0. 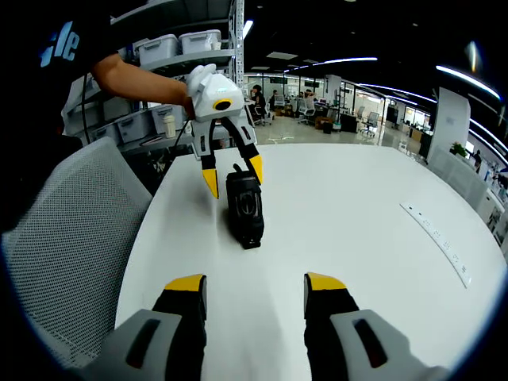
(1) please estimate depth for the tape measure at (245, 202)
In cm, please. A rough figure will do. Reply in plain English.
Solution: Somewhere near 22 cm.
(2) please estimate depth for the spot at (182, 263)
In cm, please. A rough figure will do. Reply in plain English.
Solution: I'd estimate 20 cm.
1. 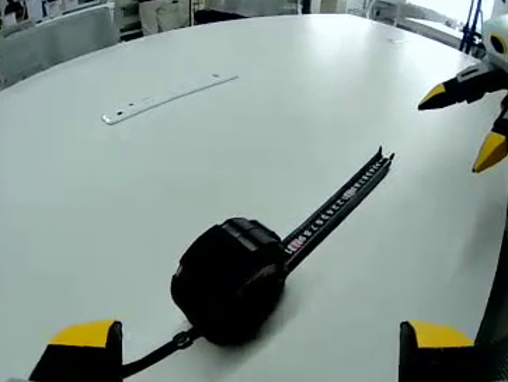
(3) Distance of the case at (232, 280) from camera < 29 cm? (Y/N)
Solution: Y.
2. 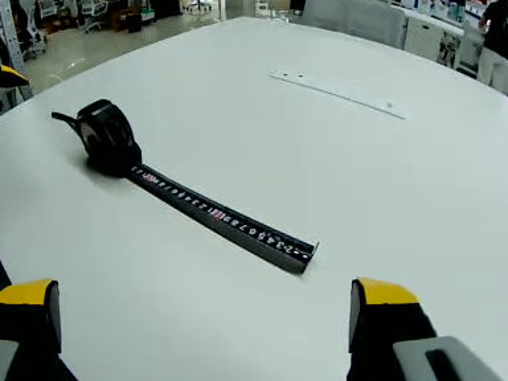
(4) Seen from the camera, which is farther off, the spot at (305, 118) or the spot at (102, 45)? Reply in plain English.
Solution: I think the spot at (102, 45).
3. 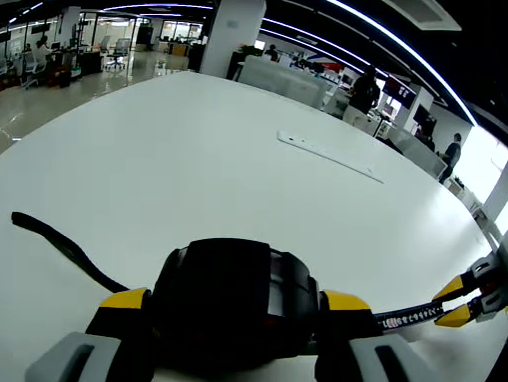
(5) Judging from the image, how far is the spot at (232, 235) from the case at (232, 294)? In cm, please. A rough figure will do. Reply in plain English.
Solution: roughly 13 cm
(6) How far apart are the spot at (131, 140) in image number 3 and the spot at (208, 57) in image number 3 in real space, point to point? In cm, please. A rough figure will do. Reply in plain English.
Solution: 503 cm
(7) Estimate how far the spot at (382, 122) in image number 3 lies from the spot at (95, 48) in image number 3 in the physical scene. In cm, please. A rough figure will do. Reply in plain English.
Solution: approx 641 cm
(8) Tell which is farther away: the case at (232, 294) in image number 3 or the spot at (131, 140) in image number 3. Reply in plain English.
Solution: The farther one is the spot at (131, 140) in image number 3.
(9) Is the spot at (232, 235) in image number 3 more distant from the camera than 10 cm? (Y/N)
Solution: Y.
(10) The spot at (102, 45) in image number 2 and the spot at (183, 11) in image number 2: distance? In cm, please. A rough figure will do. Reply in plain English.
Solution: 211 cm or so.
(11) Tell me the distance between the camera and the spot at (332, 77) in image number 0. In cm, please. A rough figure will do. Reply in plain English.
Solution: Approximately 444 cm.
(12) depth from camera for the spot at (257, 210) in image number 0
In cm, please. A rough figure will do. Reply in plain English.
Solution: Somewhere near 22 cm.
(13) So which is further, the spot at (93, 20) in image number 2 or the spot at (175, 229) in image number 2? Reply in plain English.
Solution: That's the spot at (93, 20) in image number 2.
